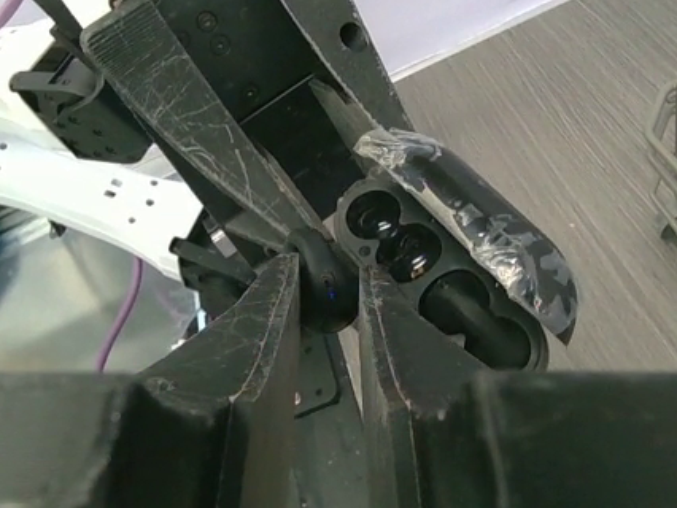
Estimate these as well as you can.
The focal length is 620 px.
I want to know how far the spot at (331, 450) is from the camera.
A. 23.0 centimetres
B. 99.3 centimetres
C. 47.8 centimetres
D. 206.3 centimetres
C.
how far away is the spot at (638, 184) from the camera in this shot
A. 87.7 centimetres
B. 50.7 centimetres
B.
Tell me the distance from the camera to the spot at (518, 13).
A. 73.9 centimetres
B. 22.8 centimetres
C. 33.7 centimetres
D. 49.9 centimetres
A.
In this image, which is closer: the spot at (142, 135) or the spot at (569, 181)?
A. the spot at (569, 181)
B. the spot at (142, 135)
B.
Distance of the spot at (593, 207) from camera < 80 centimetres?
A. No
B. Yes
B.
Quick one: depth of the spot at (226, 124)?
A. 40.1 centimetres
B. 10.7 centimetres
C. 25.9 centimetres
D. 16.7 centimetres
D.
What's the spatial distance between the spot at (518, 13) and the spot at (142, 135)?
A. 326.8 centimetres
B. 59.2 centimetres
C. 104.6 centimetres
D. 184.9 centimetres
B.
